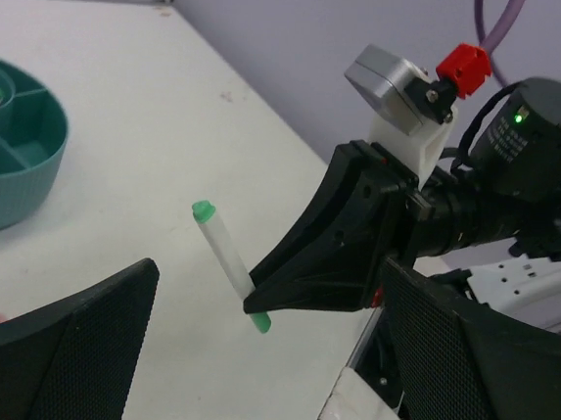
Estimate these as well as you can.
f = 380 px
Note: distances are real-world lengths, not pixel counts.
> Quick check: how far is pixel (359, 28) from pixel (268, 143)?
About 27 cm
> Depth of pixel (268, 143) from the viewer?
About 70 cm
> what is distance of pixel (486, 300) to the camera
About 44 cm
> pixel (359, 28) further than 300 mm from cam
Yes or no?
Yes
